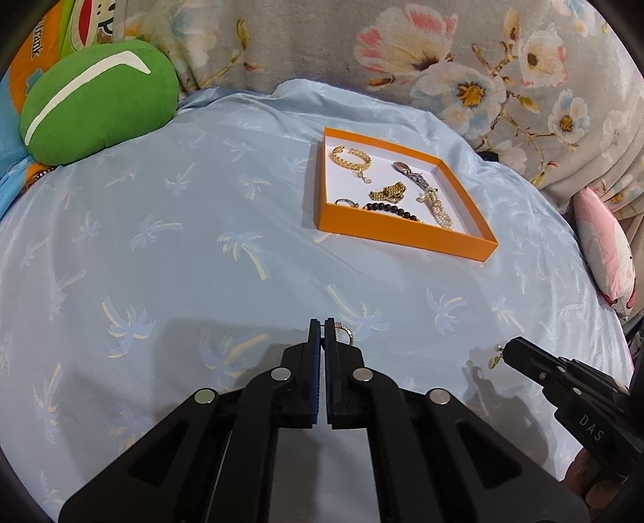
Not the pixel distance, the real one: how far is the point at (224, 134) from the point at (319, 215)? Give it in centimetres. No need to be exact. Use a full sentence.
The vector from the point at (224, 134) to the point at (319, 215) has a length of 21cm.
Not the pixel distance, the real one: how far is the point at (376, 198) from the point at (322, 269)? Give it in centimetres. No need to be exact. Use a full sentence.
The vector from the point at (376, 198) to the point at (322, 269) has a length of 13cm.
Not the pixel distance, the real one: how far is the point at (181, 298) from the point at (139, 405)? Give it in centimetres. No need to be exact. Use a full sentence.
The vector from the point at (181, 298) to the point at (139, 405) has a length of 8cm.
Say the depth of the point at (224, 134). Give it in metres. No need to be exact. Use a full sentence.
From the viewpoint of this photo, the point at (224, 134) is 0.30m away.
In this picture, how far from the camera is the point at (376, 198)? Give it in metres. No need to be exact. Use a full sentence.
The camera sees the point at (376, 198) at a depth of 0.28m.
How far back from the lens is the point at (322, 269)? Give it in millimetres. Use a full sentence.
The distance between the lens and the point at (322, 269) is 191mm.
